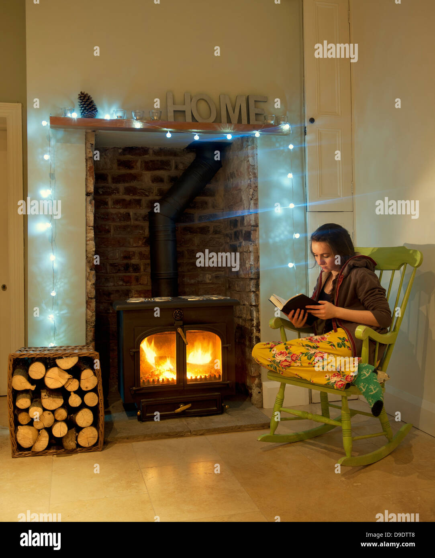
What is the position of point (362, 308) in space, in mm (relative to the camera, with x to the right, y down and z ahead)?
(783, 158, 2766)

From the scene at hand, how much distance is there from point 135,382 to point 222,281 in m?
1.32

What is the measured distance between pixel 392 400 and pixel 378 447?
0.68 metres

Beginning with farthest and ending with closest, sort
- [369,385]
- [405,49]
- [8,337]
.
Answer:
[8,337]
[405,49]
[369,385]

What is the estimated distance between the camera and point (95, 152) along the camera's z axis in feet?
11.4

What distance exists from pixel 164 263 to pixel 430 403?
6.73 ft

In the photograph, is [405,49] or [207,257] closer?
[405,49]

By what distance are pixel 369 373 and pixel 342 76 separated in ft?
7.65

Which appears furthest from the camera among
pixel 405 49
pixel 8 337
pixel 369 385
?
pixel 8 337

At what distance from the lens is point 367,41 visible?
11.8 ft

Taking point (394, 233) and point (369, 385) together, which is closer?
point (369, 385)

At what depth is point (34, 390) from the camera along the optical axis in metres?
2.96

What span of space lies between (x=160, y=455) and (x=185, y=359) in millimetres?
734

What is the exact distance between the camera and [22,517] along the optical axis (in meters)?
2.09

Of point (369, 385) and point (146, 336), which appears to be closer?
point (369, 385)

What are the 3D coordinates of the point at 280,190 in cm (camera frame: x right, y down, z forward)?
(45, -63, 366)

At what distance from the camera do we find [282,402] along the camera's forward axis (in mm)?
2912

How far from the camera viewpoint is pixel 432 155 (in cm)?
301

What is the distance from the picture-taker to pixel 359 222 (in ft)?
12.3

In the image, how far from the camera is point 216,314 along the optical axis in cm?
343

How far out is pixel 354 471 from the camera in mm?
2543

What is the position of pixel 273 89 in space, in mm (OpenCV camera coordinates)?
(403, -1359, 3658)
